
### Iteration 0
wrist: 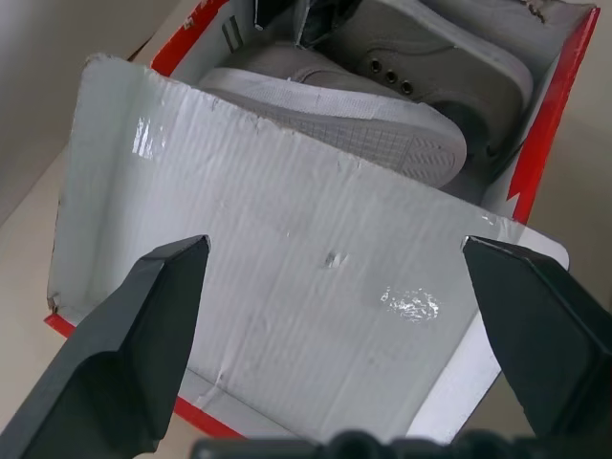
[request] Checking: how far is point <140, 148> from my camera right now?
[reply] 7.9 inches
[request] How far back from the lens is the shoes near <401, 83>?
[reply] 8.7 inches

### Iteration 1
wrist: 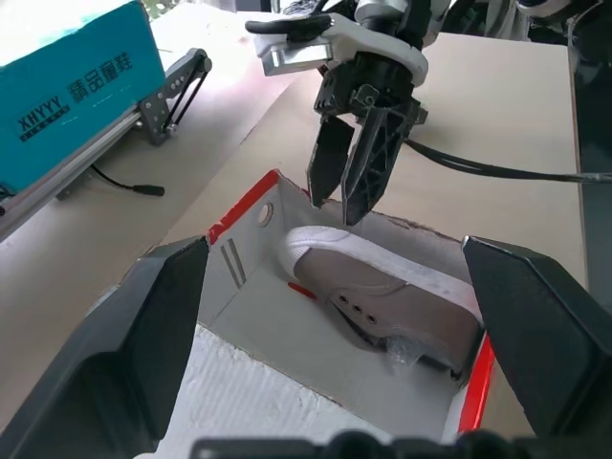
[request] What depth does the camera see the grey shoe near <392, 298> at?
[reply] 10.3 inches
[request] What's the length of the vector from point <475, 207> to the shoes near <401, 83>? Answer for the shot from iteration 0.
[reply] 4.1 inches
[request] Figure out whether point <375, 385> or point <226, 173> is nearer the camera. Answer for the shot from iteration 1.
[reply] point <375, 385>
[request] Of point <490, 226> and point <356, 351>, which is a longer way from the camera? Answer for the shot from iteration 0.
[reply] point <356, 351>
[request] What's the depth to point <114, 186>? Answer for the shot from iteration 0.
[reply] 8.2 inches
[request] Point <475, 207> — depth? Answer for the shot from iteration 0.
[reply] 6.0 inches
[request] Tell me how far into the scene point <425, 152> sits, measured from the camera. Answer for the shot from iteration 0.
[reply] 7.8 inches
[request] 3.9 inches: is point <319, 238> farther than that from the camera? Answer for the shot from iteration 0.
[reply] yes
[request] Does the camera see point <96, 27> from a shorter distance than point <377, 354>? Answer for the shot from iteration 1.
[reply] no
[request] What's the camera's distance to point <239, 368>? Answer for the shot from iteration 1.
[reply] 8.4 inches
